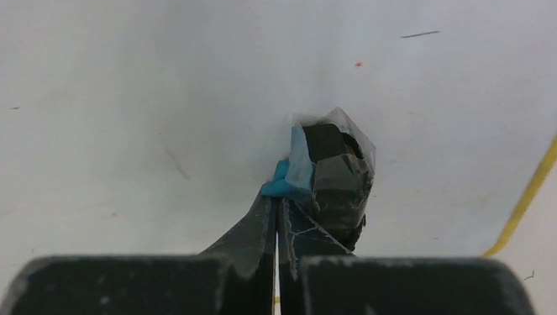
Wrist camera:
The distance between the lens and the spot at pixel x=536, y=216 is 25.9 cm.
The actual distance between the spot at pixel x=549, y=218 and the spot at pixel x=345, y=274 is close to 29.6 cm.
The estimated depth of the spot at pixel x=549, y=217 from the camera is 25.9 cm.
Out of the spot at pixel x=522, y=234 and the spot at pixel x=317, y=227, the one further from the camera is the spot at pixel x=522, y=234.
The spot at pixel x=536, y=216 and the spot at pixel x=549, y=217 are 1.0 cm apart.
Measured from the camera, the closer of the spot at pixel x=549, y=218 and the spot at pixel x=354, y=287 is the spot at pixel x=354, y=287.
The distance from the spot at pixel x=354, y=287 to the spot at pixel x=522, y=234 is 28.5 cm.
